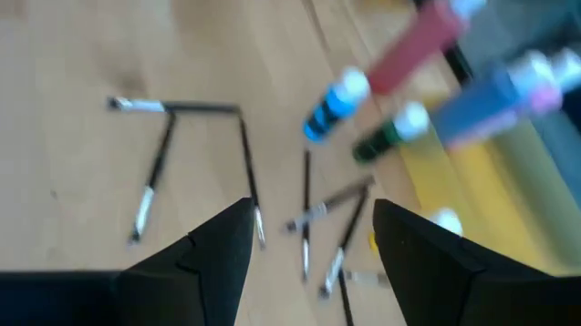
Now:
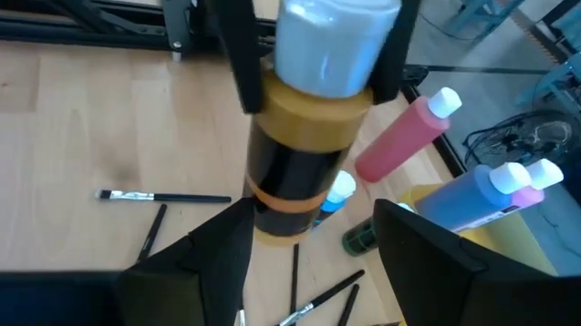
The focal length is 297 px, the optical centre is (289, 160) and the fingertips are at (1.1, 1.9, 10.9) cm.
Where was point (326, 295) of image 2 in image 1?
[337, 200]
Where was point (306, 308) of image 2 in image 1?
[320, 207]
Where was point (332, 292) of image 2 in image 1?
[342, 199]
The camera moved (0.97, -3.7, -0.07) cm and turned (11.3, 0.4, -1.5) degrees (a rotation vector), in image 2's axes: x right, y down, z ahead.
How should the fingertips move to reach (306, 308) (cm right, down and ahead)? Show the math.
Match in image 1: (320, 207)
Lens distortion: small
Without the rotation = (320, 207) rotated by (-11.3, -0.4, 1.5) degrees = (317, 271)
Parallax in y = 271 - 308 = -37 px
Pixels from centre = 271 - 160 = 111 px
Depth = (focal length × move down - pixels from centre × move ahead) / parallax = (297 × (-3.7) - 111 × (-0.07)) / (-37) = (-1098.9 - (-7.77)) / (-37) = -1091.13 / (-37) = 29.5 cm
Right of the camera = (x - centre x) × depth / focal length = (306 - 289) × 29.5 / 297 = 1.7 cm
Down from the camera = (y - centre y) × depth / focal length = (308 - 160) × 29.5 / 297 = 14.7 cm
From the fingertips = (right, down, depth) - fingertips = (1.7, 14.7, 29.5) - (1.1, 1.9, 10.9) = (0.6, 12.8, 18.6) cm
If I closed now, would that point be between the fingertips? no
